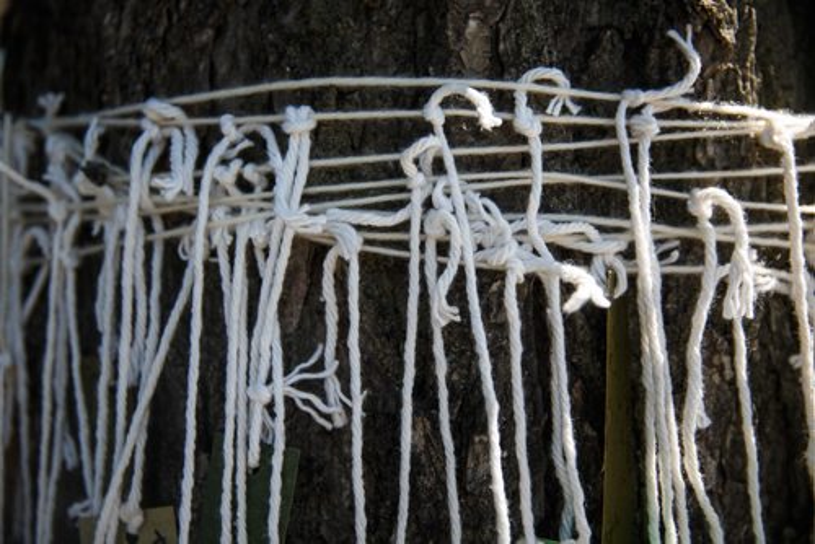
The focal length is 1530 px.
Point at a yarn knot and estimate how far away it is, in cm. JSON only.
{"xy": [300, 219], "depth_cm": 57.5}
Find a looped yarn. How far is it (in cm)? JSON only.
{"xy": [470, 95], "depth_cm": 57.2}
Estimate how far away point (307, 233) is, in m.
0.580
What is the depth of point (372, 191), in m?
0.586
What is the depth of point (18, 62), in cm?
74.2
